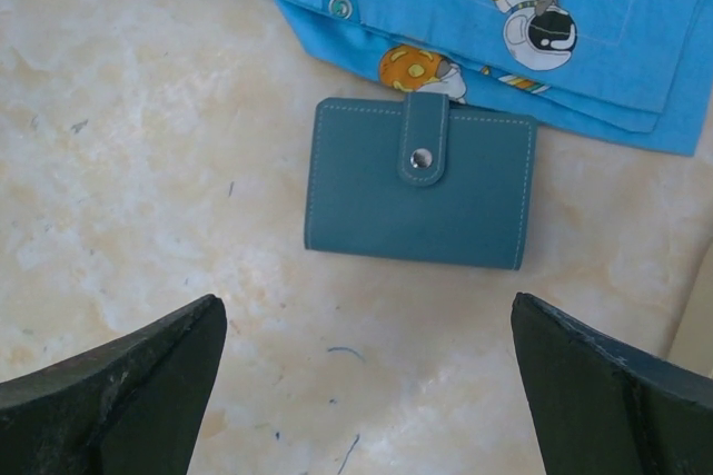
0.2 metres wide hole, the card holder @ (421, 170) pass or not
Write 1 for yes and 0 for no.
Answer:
1
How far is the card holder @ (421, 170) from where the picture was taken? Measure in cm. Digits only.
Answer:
22.1
